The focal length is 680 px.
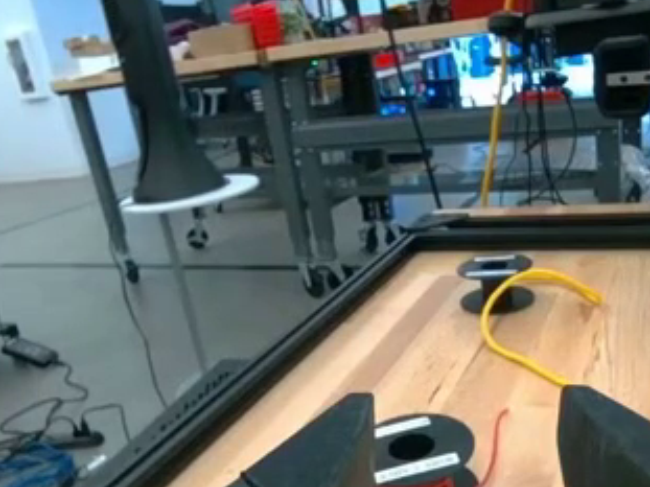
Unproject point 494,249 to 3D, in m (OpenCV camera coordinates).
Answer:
(0.191, 0.007, 0.746)

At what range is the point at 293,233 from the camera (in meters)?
2.949

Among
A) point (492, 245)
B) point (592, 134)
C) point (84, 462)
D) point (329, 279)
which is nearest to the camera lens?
point (492, 245)

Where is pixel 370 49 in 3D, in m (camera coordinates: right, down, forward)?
(0.175, -0.695, 2.504)

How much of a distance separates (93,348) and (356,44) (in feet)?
5.088

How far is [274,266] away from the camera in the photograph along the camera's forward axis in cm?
342.8

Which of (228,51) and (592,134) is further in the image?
(228,51)

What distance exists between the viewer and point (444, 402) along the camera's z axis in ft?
1.495

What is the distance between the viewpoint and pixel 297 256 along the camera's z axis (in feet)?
9.792

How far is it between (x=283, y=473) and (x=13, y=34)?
20.146 ft

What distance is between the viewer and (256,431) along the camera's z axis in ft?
1.533

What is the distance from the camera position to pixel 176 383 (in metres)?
2.327

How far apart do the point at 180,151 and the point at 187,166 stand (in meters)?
0.043

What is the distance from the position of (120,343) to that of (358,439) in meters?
2.838

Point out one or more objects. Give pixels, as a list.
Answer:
- thin yellow cord (563, 285)

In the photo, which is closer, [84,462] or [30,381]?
[84,462]

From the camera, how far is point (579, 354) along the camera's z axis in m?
0.484

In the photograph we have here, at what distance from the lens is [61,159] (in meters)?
5.783
